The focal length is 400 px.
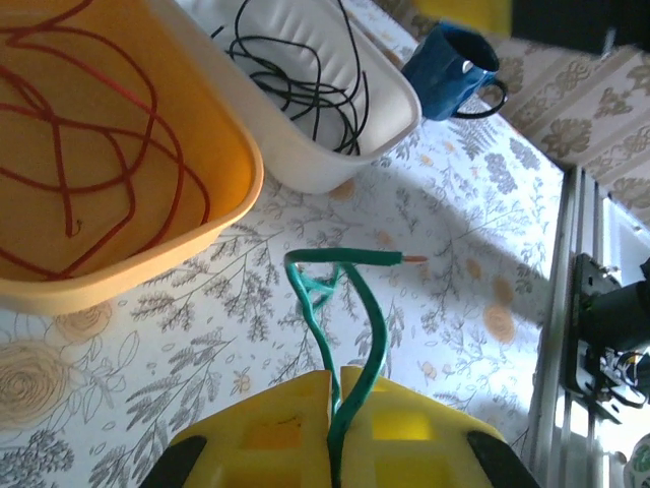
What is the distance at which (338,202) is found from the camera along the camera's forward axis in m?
0.347

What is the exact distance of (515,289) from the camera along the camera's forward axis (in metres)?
0.406

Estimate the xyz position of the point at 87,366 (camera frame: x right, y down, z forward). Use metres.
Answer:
(-0.126, 0.064, 0.206)

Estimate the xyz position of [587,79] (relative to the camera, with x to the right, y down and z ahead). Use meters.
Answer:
(0.366, -0.233, 0.554)

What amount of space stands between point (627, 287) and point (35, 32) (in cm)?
54.9

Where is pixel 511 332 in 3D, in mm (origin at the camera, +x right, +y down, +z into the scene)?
(173, 83, 372)

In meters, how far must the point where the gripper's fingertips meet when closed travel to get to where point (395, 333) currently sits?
0.223

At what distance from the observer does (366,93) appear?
1.147 feet

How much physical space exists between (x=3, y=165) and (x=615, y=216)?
2.422 ft

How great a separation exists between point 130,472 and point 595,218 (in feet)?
2.089

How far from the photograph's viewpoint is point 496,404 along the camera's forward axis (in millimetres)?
322

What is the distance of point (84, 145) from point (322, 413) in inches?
10.31

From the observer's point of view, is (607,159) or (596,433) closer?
(596,433)

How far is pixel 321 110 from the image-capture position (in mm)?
386

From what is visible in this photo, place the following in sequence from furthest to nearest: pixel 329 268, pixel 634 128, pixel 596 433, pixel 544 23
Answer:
pixel 634 128 > pixel 596 433 > pixel 329 268 > pixel 544 23

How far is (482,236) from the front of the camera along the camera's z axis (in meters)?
0.422

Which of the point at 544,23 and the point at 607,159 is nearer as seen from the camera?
the point at 544,23

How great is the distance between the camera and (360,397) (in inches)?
2.92

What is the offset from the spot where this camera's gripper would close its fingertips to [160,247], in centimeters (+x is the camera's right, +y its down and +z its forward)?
(-8.0, -3.3, 9.1)

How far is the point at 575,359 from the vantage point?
0.385 metres

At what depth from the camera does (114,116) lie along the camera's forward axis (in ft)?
0.905

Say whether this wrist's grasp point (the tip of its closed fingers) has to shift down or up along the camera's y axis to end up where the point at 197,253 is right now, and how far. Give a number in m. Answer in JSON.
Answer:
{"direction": "up", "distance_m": 0.028}

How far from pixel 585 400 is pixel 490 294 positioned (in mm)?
133

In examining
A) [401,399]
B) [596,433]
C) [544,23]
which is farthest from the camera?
[596,433]

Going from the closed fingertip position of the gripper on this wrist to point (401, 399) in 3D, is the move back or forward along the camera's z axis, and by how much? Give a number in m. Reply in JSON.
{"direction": "back", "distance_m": 0.019}

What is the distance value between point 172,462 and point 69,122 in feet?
0.866

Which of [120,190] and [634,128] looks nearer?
[120,190]
